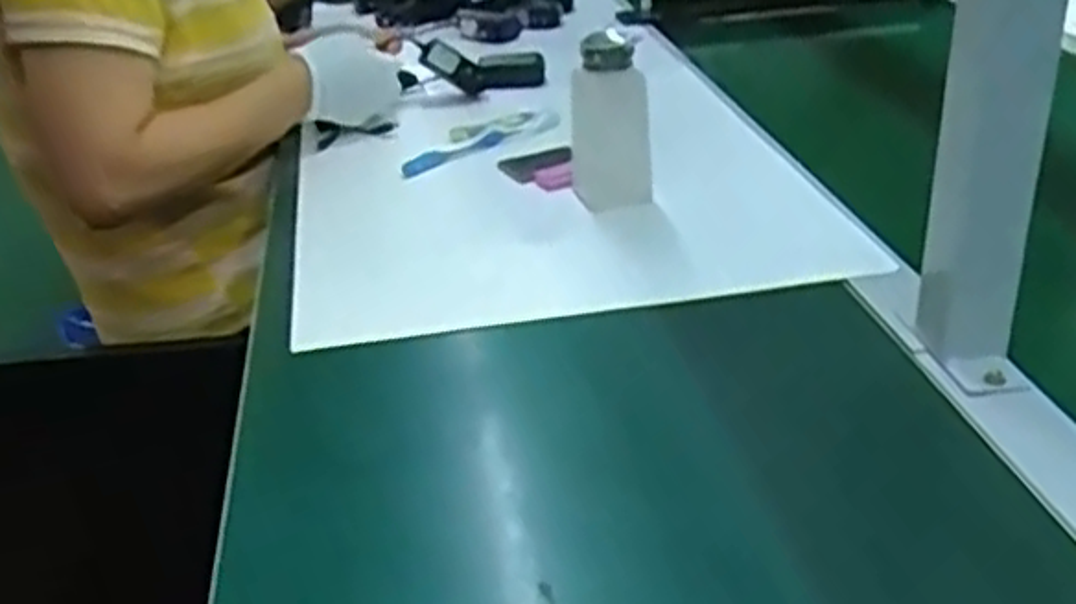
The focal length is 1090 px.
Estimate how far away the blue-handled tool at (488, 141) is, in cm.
99.6
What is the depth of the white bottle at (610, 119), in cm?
85.3
